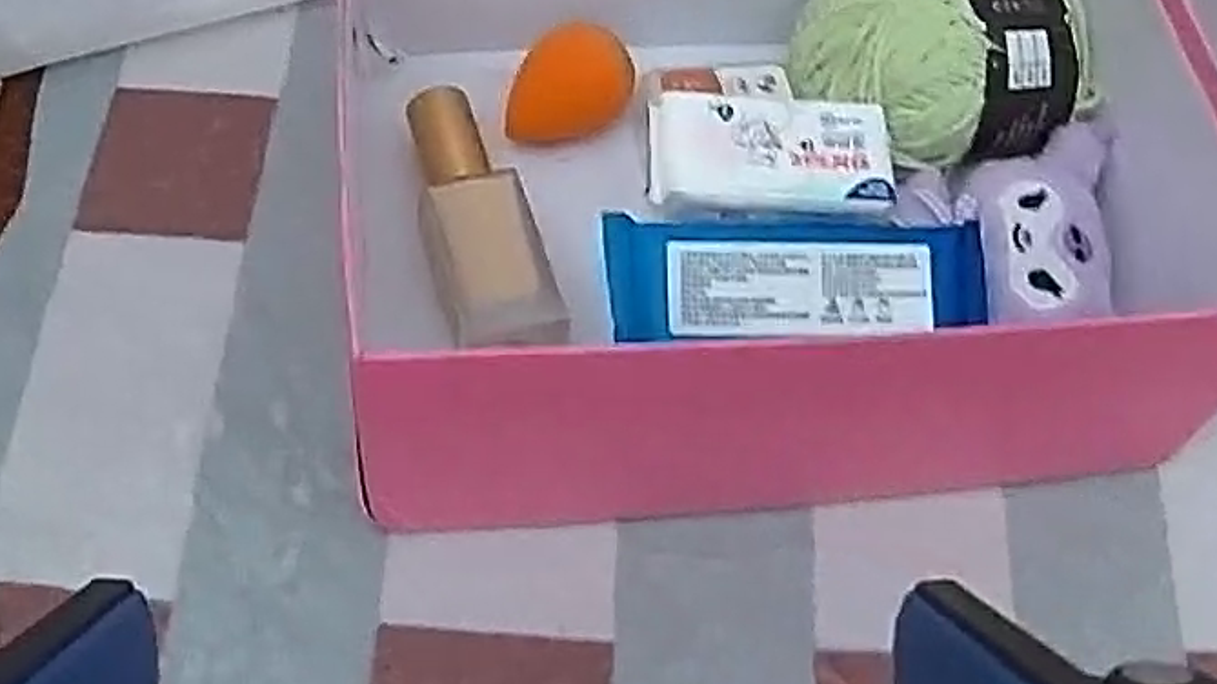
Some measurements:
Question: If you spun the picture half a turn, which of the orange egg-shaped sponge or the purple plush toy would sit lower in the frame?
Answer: the orange egg-shaped sponge

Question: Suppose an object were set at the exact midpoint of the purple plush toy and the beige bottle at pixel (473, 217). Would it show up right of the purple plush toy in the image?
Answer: no

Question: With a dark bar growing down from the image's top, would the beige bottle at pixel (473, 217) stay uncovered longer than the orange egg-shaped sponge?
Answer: yes

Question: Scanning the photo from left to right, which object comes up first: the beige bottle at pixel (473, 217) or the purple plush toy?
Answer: the beige bottle

